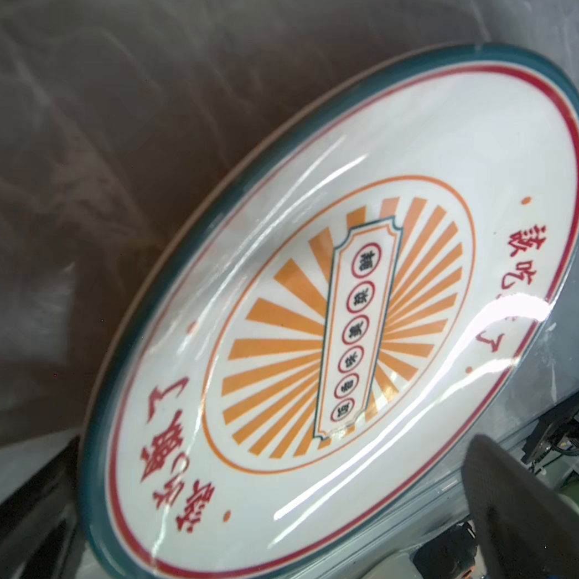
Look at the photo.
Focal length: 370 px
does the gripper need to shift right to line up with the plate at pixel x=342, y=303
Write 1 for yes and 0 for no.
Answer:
1
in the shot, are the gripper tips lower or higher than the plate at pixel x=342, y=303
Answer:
lower
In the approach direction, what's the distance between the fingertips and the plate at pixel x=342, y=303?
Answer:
approximately 4.1 centimeters
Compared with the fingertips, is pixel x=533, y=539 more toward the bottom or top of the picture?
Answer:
bottom
